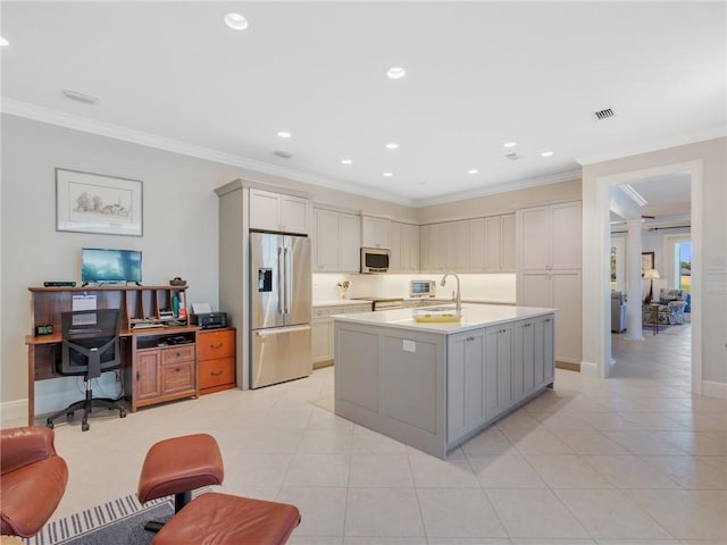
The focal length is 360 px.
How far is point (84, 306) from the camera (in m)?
3.57
